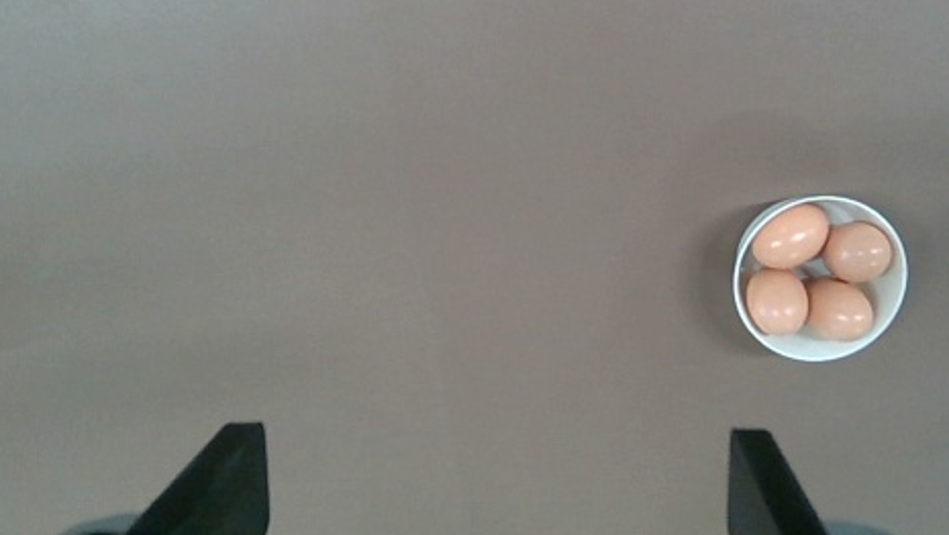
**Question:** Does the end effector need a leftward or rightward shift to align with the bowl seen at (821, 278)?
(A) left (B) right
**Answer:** (B)

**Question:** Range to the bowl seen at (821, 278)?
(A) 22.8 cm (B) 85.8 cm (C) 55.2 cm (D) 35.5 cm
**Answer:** (C)

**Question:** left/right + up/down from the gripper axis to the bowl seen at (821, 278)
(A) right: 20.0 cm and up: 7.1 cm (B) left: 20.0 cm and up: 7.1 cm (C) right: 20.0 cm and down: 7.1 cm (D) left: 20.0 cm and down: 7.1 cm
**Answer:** (C)

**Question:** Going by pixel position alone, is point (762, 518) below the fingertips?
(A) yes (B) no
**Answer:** (A)

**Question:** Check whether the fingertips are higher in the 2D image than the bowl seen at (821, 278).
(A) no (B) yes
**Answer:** (A)

